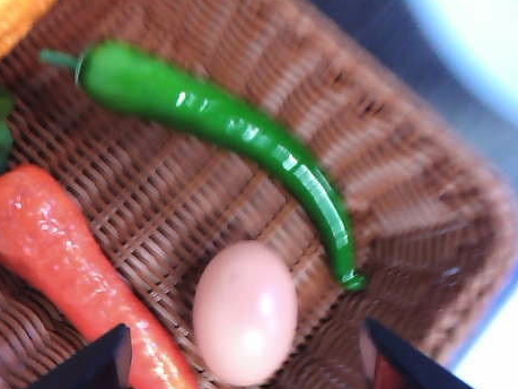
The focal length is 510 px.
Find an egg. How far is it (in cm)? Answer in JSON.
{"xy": [245, 299], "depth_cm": 21.1}
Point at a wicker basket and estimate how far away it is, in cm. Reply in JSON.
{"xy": [165, 199], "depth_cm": 25.3}
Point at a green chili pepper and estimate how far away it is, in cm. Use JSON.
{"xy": [124, 78], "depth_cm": 22.3}
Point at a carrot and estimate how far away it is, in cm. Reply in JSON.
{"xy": [17, 216], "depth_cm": 20.7}
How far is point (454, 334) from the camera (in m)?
0.201
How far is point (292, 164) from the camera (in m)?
0.235
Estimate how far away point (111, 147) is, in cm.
25.2
